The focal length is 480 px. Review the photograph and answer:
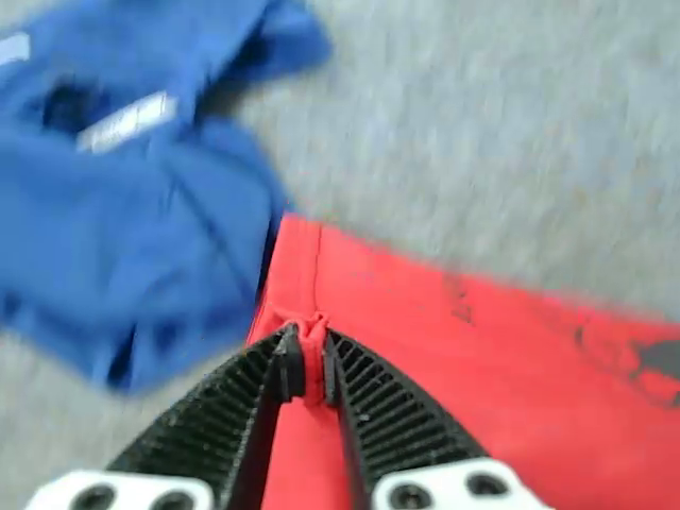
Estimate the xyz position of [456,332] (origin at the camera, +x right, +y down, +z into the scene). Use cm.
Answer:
(5.4, 3.4, 20.6)

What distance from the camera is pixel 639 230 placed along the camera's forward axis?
24.2 cm

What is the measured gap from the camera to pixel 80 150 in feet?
0.697

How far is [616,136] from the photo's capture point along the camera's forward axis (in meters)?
0.251

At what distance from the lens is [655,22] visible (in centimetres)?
26.2

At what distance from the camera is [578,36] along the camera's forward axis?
0.855ft

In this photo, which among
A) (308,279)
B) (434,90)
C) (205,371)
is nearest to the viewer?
(308,279)

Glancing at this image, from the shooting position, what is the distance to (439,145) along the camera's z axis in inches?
9.82

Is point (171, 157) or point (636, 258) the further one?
point (636, 258)

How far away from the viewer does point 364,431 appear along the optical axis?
8.8 cm

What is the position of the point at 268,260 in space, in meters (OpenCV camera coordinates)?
(-0.028, 0.005, 0.219)

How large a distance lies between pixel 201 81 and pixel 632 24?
0.759ft

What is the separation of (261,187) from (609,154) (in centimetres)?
17.8

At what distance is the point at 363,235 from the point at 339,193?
0.025m

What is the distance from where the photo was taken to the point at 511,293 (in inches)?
8.78

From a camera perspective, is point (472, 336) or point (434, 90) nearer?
point (472, 336)

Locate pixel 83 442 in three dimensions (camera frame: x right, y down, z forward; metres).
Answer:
(-0.113, 0.088, 0.223)

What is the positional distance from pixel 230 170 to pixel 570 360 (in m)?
0.168

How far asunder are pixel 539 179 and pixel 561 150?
0.065ft

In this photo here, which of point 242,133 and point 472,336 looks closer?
point 472,336

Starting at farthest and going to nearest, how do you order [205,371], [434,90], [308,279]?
[434,90]
[205,371]
[308,279]

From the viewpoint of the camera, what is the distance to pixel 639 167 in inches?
9.76

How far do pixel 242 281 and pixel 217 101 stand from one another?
0.101 meters
